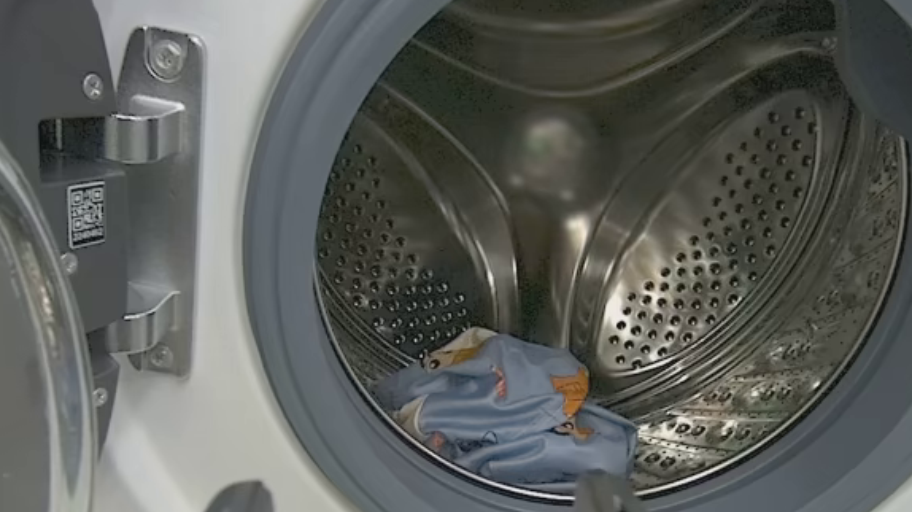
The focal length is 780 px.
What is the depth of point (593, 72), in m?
0.58
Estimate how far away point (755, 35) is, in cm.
55.8
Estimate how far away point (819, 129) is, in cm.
61.8
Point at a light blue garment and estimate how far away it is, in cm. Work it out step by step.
Pixel: (480, 401)
Opposite edges: (389, 375), (634, 447)
Size in pixels = √((634 − 389)² + (447 − 375)²) = 255 px
True size ≈ 16.4 cm
Distance = focal length × true size / size in pixels = 780 × 16.4 / 255 = 50.2 cm
